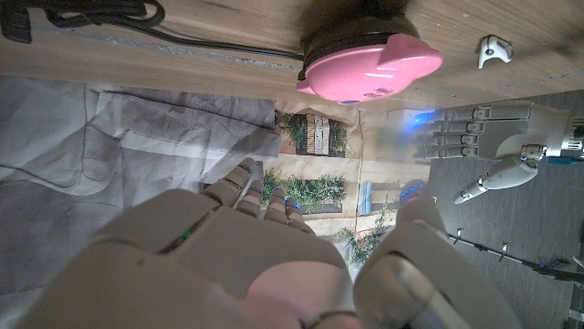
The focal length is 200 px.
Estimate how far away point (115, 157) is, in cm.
46.8
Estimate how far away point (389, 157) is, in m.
0.862
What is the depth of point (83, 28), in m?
0.229
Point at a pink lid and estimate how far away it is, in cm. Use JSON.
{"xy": [363, 73], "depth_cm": 18.5}
